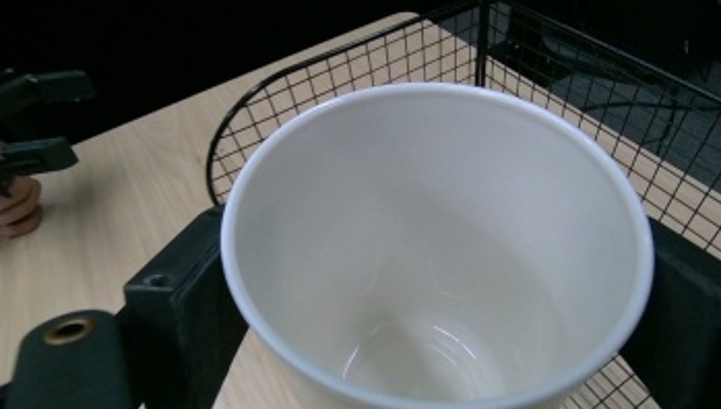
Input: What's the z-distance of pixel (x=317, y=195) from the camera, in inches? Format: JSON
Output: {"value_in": 3.6}
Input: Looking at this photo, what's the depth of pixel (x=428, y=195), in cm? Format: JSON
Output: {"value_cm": 9.7}
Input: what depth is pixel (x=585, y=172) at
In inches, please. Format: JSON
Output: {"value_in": 2.9}
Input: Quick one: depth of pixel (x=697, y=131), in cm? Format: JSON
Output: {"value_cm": 118.1}
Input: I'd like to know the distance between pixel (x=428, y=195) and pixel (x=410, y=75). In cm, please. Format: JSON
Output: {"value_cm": 43.2}
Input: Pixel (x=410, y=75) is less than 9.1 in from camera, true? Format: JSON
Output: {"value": false}
